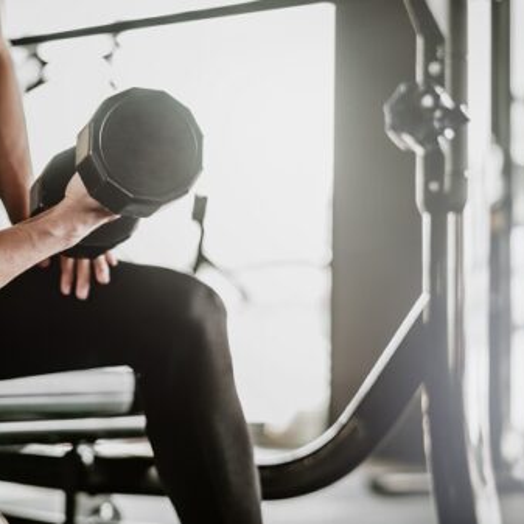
- If I'm looking through this camera, how far away is the dumbbell located at x=126, y=164? Spell it out.
- One hundred thirty-three centimetres
